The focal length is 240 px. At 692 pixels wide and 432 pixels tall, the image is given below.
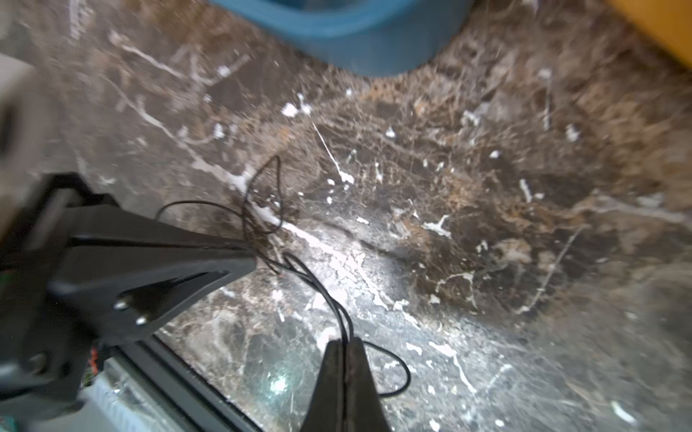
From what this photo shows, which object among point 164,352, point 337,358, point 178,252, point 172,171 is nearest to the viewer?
point 337,358

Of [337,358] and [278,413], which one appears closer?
[337,358]

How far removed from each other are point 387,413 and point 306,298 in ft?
0.262

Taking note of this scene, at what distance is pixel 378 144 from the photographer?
135 millimetres

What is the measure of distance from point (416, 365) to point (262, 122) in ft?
0.557

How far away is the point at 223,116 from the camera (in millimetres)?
175

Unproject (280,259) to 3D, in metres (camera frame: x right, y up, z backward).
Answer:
(-0.045, -0.029, -0.166)

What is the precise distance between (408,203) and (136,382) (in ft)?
1.026

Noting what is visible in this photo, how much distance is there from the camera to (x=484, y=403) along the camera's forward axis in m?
0.125

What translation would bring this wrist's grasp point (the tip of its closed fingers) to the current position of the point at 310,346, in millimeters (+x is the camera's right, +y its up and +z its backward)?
(-23, -33, -68)

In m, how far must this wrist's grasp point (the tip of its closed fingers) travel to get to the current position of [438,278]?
0.063

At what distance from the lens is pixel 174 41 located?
18.8 cm

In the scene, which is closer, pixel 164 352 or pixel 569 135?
pixel 569 135

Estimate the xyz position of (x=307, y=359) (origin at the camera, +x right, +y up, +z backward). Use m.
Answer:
(-0.026, -0.092, -0.164)

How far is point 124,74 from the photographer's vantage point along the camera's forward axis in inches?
8.47

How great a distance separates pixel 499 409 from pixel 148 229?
0.199 meters

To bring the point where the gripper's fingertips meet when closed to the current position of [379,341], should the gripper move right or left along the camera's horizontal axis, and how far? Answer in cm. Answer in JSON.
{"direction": "right", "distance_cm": 2.1}

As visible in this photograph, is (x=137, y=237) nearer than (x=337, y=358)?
No

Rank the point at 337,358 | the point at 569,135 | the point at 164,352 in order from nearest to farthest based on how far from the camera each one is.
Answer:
1. the point at 337,358
2. the point at 569,135
3. the point at 164,352

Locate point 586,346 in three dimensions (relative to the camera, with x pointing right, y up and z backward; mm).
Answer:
(107, -55, -107)

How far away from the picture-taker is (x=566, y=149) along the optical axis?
10.4 centimetres

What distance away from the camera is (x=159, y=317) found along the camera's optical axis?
13.9cm

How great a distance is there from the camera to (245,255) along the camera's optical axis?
0.143 meters

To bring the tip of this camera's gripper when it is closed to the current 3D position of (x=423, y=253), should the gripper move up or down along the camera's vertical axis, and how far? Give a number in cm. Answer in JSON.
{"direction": "up", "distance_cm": 3.0}

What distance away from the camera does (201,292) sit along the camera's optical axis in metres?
0.146

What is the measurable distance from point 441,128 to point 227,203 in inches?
5.97

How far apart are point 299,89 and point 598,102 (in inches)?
5.73
